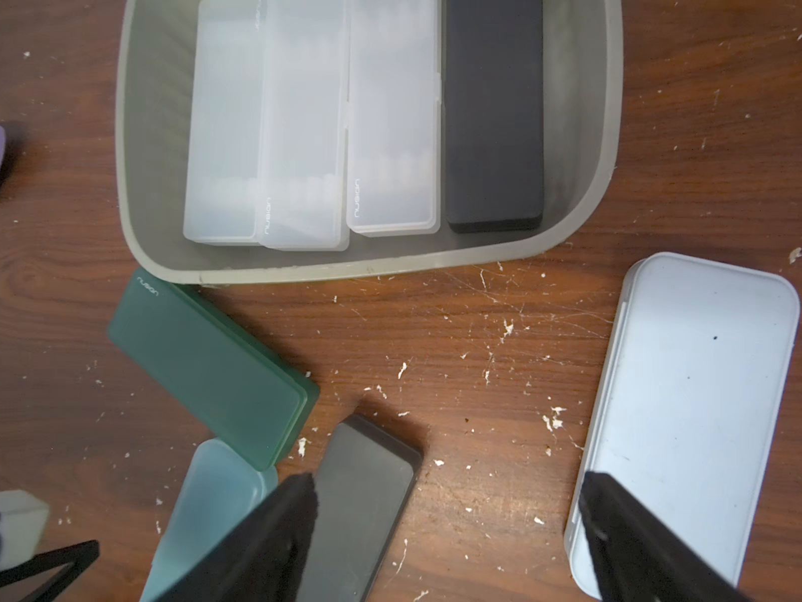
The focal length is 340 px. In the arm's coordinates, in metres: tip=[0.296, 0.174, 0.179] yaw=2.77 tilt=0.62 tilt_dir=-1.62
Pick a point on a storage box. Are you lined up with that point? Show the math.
Storage box: pixel (584, 26)
Spot straight below the gripper: (479, 402)
Error right in the image: about 0.072 m
Error up in the image: about 0.229 m
Image right, in the arm's axes = (cos(yaw), sin(yaw)) = (cos(2.77), sin(2.77)) = (-0.932, 0.363)
Image up, in the arm's axes = (-sin(yaw), cos(yaw)) = (-0.363, -0.932)
Move = error right * image right + error up * image up = 0.072 * (-0.932, 0.363) + 0.229 * (-0.363, -0.932) = (-0.150, -0.187) m
Target = tip + move = (0.296, 0.174) + (-0.150, -0.187) = (0.146, -0.013) m
Distance to move = sqrt((-0.150)^2 + (-0.187)^2) = 0.240 m
Lined up (within 0.02 m)? 0.240 >= 0.02, so no
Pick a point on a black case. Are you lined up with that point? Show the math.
Black case: pixel (493, 191)
Spot straight below the gripper: (479, 402)
Error right in the image: about 0.014 m
Error up in the image: about 0.134 m
Image right, in the arm's axes = (cos(yaw), sin(yaw)) = (cos(2.77), sin(2.77)) = (-0.932, 0.363)
Image up, in the arm's axes = (-sin(yaw), cos(yaw)) = (-0.363, -0.932)
Move = error right * image right + error up * image up = 0.014 * (-0.932, 0.363) + 0.134 * (-0.363, -0.932) = (-0.062, -0.120) m
Target = tip + move = (0.296, 0.174) + (-0.062, -0.120) = (0.234, 0.054) m
Distance to move = sqrt((-0.062)^2 + (-0.120)^2) = 0.135 m
Lined up (within 0.02 m)? 0.135 >= 0.02, so no
